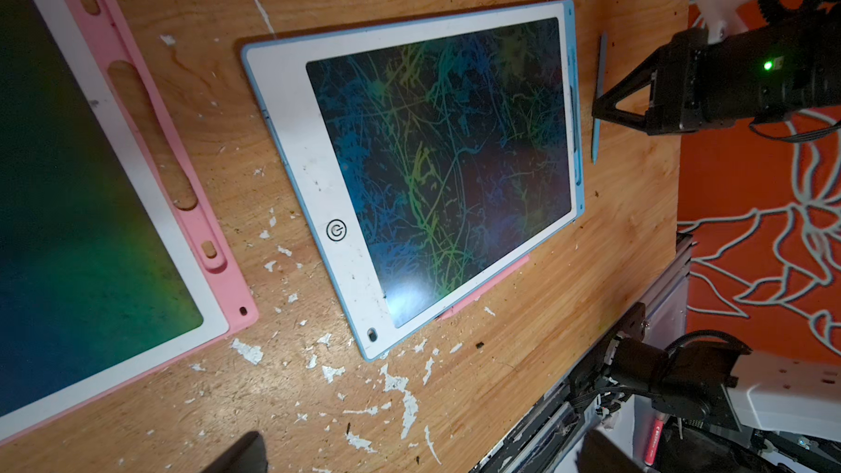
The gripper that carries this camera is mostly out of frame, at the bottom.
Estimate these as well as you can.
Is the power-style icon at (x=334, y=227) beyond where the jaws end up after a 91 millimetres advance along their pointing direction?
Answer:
Yes
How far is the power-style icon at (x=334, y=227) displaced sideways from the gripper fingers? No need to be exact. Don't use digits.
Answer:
Fifty-three millimetres left
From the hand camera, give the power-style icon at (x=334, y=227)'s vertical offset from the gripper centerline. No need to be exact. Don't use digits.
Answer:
Twenty-two millimetres up
